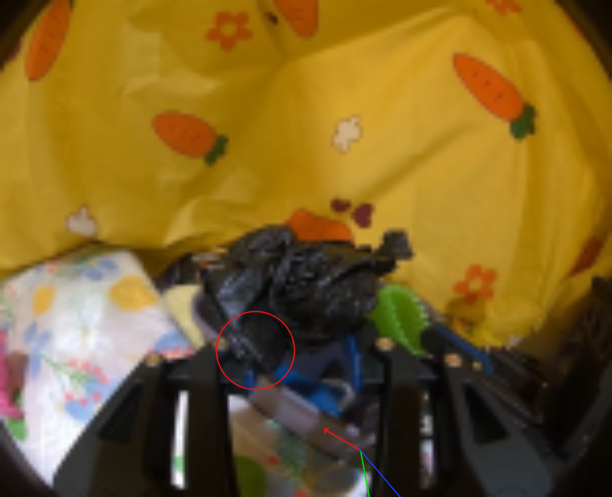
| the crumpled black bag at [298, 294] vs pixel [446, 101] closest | crumpled black bag at [298, 294] |
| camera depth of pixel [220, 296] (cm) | 7.5 |
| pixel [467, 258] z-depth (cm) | 32.3 |
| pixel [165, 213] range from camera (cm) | 40.3 |
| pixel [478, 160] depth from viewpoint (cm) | 26.5 |
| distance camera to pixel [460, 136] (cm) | 26.9 |
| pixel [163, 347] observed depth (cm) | 21.9 |
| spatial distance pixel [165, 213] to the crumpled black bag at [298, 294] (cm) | 42.8 |
